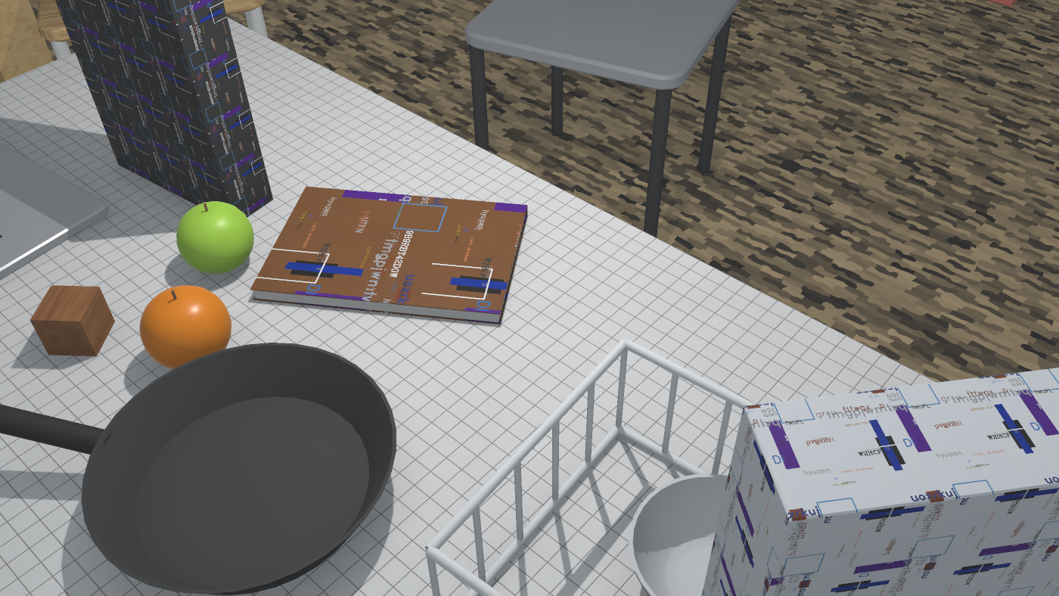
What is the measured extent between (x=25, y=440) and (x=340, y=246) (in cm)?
33.5

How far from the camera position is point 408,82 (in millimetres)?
2522

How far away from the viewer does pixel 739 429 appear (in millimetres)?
433

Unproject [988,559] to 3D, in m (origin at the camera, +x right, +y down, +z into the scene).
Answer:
(0.209, 0.119, 0.426)

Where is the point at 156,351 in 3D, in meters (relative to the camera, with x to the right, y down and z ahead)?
(-0.325, 0.046, 0.817)

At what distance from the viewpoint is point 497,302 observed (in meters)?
0.897

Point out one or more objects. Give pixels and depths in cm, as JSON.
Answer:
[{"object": "pan", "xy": [231, 467], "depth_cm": 77.3}]

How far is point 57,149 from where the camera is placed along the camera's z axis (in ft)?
3.676

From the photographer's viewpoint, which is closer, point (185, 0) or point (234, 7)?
point (185, 0)

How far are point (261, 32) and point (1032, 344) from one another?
165.6 centimetres

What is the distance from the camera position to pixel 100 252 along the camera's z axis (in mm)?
980

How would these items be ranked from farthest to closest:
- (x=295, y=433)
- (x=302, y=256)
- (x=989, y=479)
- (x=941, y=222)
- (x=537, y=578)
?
(x=941, y=222) → (x=302, y=256) → (x=295, y=433) → (x=537, y=578) → (x=989, y=479)

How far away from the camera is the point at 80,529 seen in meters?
0.737

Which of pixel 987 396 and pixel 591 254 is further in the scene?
pixel 591 254

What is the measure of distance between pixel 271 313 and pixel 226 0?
1198mm

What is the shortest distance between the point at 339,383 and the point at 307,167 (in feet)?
1.213

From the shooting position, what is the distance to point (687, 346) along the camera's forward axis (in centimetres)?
87.1

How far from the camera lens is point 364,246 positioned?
3.147 ft
